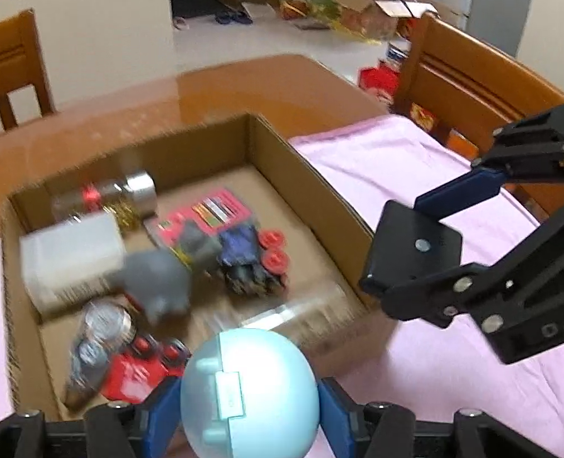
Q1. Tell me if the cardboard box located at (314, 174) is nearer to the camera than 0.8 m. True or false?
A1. True

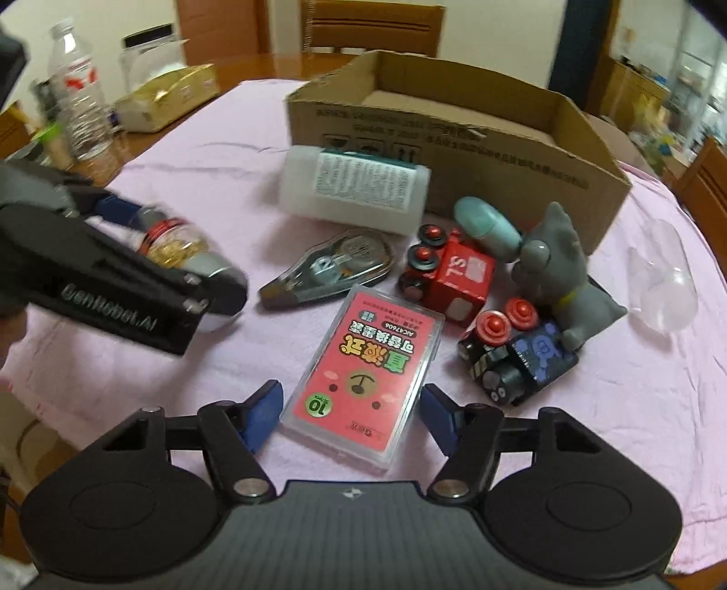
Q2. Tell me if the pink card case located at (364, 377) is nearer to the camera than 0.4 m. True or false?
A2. True

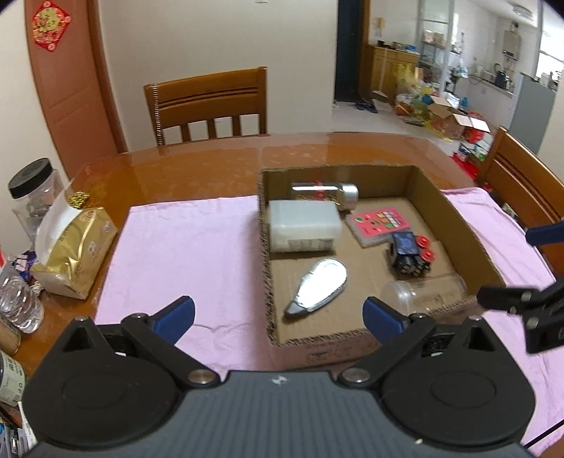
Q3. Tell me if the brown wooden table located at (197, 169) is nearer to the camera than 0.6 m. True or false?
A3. True

